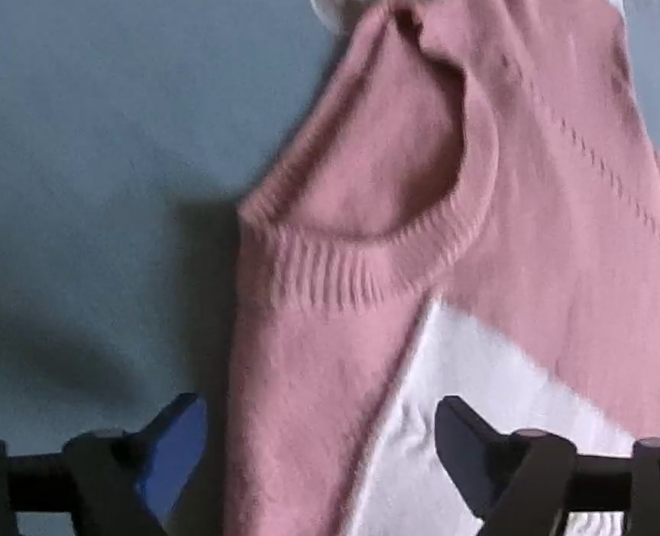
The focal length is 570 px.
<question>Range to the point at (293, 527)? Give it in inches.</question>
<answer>6.3 in</answer>
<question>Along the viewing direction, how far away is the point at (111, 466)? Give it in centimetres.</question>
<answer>8.7 cm</answer>
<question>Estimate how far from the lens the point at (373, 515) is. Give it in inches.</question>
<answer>6.9 in</answer>
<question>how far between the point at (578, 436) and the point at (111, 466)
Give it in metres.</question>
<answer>0.218 m</answer>
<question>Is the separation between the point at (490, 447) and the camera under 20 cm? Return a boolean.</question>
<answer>true</answer>
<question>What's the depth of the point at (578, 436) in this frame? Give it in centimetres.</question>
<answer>23.7 cm</answer>
